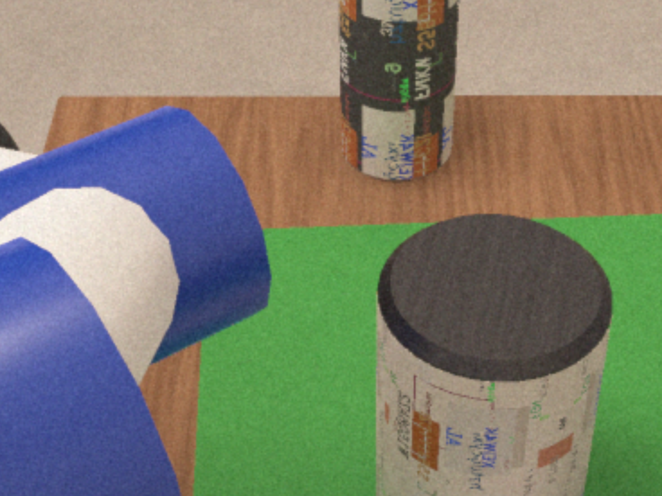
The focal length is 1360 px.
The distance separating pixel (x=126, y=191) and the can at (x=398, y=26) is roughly twenty-five centimetres.
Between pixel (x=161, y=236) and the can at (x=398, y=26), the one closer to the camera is pixel (x=161, y=236).
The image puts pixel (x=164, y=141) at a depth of thirty-six centimetres.
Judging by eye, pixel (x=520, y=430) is forty-two centimetres from the camera.
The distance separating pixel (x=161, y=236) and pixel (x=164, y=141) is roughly three centimetres.
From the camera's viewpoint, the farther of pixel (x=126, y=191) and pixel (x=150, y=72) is pixel (x=150, y=72).
